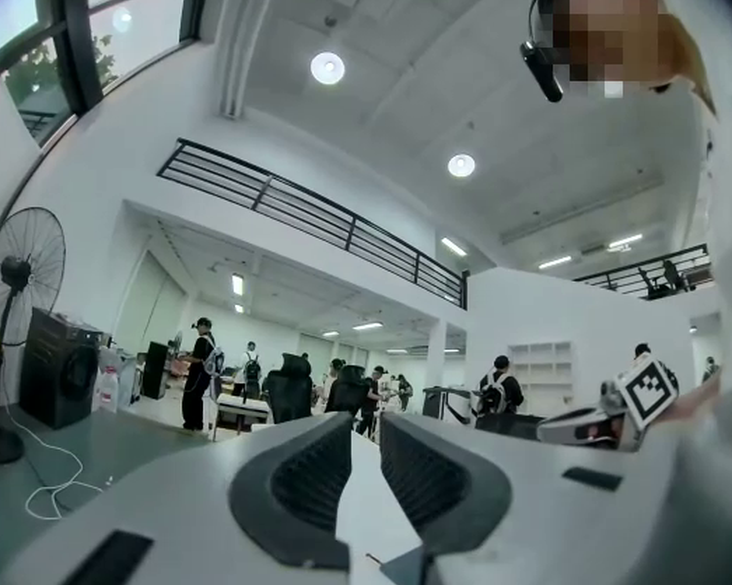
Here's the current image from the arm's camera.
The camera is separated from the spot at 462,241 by 534 centimetres.
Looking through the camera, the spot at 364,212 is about 384 centimetres away.
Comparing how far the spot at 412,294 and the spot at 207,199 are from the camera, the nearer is the spot at 207,199.
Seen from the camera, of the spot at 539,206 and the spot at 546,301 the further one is the spot at 539,206.
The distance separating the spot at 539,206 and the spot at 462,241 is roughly 234 centimetres.
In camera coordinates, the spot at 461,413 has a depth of 249 centimetres.
